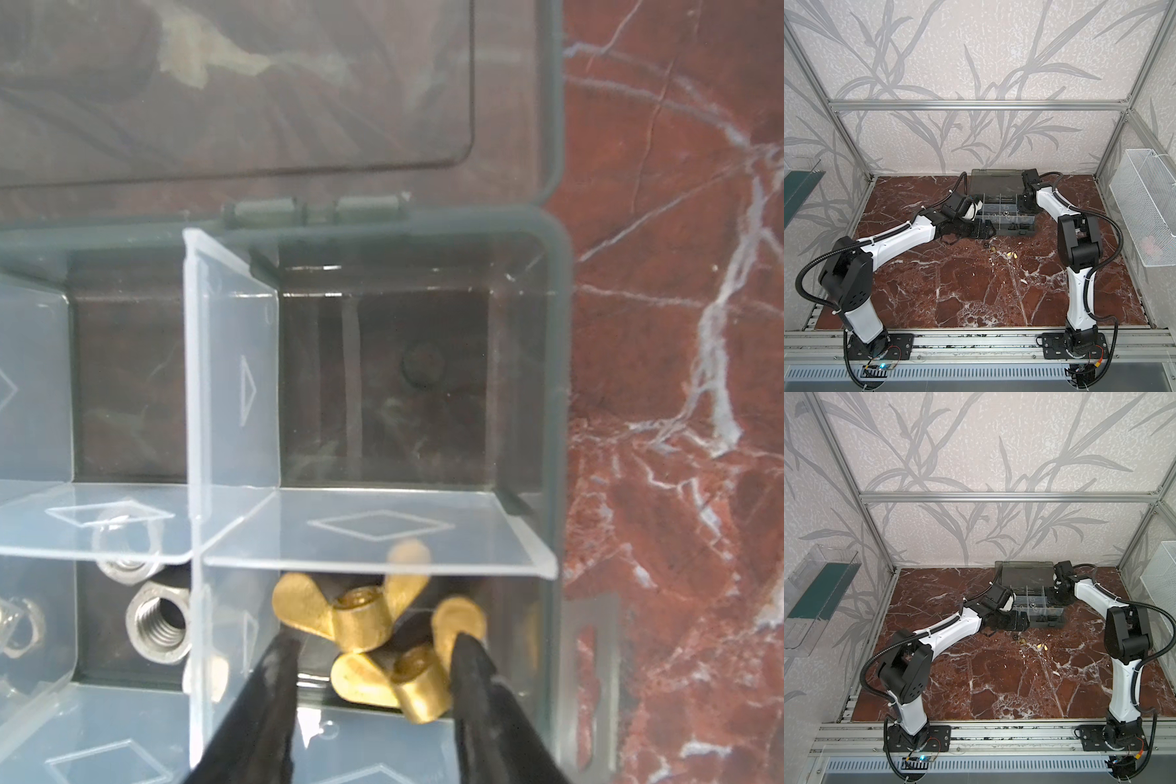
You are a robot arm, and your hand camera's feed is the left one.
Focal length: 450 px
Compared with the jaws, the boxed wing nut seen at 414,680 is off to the right.
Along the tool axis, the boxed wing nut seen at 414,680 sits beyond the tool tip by 18 millimeters.
